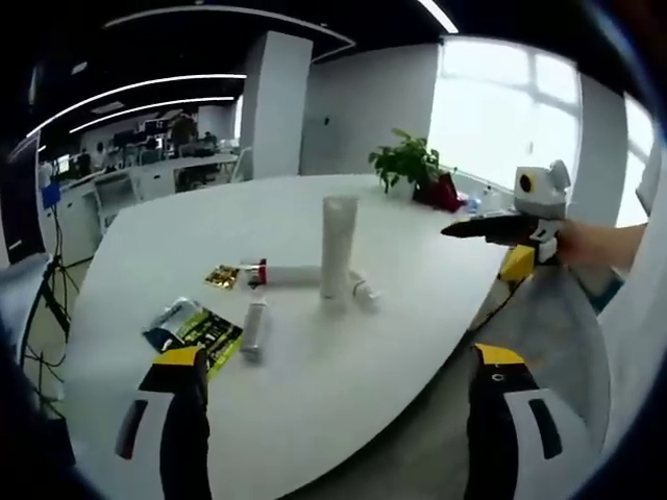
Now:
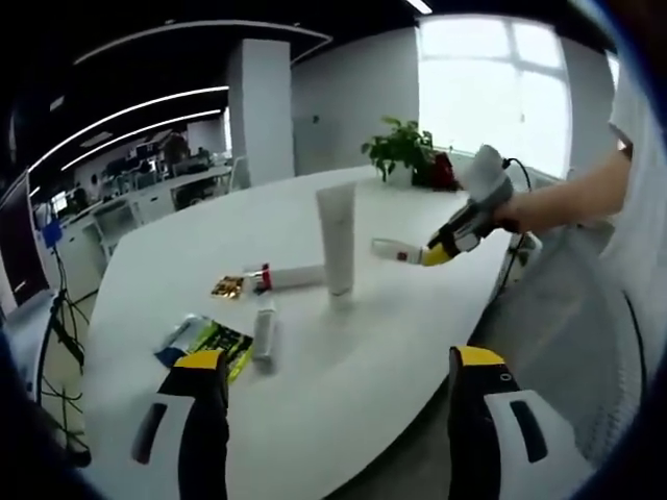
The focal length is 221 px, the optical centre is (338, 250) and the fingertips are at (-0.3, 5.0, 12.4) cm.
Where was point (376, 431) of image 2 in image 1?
[353, 431]
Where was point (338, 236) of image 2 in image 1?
[338, 242]
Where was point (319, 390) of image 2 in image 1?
[303, 385]
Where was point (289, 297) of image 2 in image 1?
[282, 294]
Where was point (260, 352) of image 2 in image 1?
[248, 344]
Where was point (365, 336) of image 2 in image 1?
[353, 340]
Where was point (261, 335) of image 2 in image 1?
[251, 328]
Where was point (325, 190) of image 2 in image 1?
[333, 197]
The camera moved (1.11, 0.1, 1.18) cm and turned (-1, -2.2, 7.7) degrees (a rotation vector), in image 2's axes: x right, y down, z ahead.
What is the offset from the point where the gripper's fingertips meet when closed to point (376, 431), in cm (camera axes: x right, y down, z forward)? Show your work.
Same point in image 1: (353, 431)
Lens distortion: too large to triangulate
Estimated depth ~ 17.2 cm
Right of the camera ~ 4.1 cm
Down from the camera ~ 19.2 cm
Offset = (right, down, depth) - fingertips = (4.1, 19.2, 17.2) - (-0.3, 5.0, 12.4) = (4.4, 14.2, 4.8) cm
Is that point where the fingertips would close? no
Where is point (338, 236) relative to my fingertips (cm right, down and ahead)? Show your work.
Same point in image 1: (338, 242)
Lens distortion: small
Without the rotation = (338, 242) rotated by (1, 2.2, -7.7) degrees = (345, 238)
Disparity in x = 345 - 338 = 7 px, too small to triangulate
Estimated depth ~ 28.3 cm
Right of the camera = (x - centre x) * depth / focal length = (338 - 338) * 28.3 / 221 = 0.0 cm
Down from the camera = (y - centre y) * depth / focal length = (236 - 250) * 28.3 / 221 = -1.8 cm
Offset = (right, down, depth) - fingertips = (0.0, -1.8, 28.3) - (-0.3, 5.0, 12.4) = (0.3, -6.8, 15.9) cm
Is that point where the fingertips would close? no
